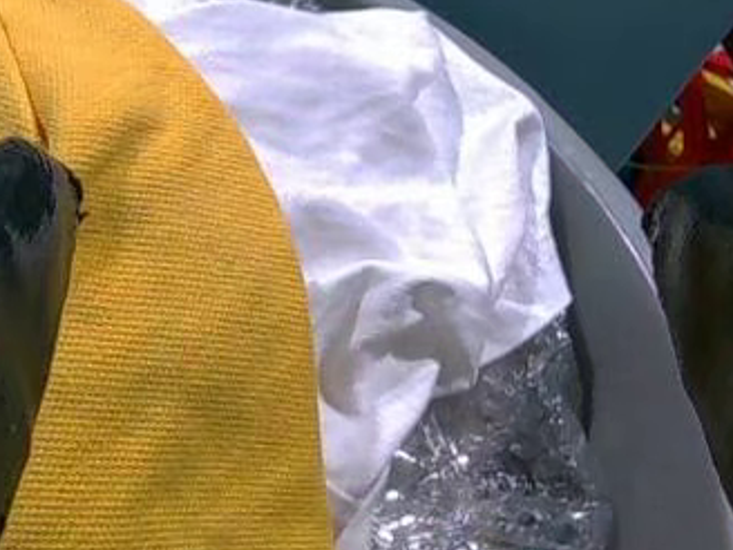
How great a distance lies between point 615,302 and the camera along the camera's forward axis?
23.0 cm

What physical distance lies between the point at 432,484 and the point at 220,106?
0.315ft

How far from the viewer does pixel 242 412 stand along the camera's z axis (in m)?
0.147

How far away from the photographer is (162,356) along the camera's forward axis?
137 mm

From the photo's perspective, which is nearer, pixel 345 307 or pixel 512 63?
pixel 345 307

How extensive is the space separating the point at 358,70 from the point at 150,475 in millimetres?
98

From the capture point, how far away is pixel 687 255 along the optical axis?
99 mm

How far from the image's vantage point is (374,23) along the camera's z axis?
0.678 feet

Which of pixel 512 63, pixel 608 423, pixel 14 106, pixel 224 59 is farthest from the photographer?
pixel 512 63

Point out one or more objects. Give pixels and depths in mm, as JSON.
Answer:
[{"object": "yellow garment", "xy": [59, 81], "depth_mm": 139}]

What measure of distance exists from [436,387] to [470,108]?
6.4cm

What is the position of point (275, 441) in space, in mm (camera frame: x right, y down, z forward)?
(-15, 27, 151)

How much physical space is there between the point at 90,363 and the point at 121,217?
23 millimetres

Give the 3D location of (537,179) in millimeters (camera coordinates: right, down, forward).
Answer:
(39, -22, 209)

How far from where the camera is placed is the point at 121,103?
0.465 feet

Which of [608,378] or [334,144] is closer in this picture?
[334,144]

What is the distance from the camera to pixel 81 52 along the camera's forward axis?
146mm

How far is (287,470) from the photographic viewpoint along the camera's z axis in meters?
0.152
